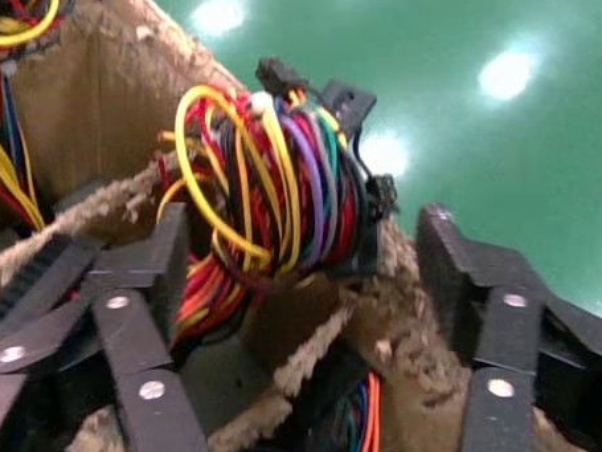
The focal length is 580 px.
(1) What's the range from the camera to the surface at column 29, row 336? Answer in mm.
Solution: Its depth is about 105mm.
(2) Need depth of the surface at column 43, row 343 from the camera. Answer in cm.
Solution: Roughly 10.2cm.
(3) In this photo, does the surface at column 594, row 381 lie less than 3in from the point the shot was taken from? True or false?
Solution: false
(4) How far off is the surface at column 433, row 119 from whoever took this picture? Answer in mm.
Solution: It's 427mm away.
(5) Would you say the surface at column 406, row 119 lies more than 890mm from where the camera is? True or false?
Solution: false
